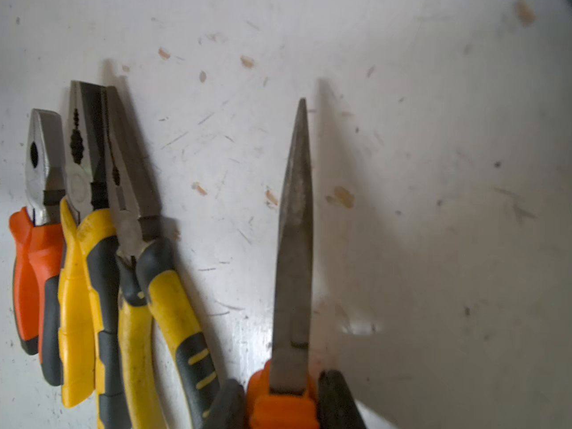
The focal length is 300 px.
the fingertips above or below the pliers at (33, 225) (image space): below
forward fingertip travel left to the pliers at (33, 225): 8.6 centimeters
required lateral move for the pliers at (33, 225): left
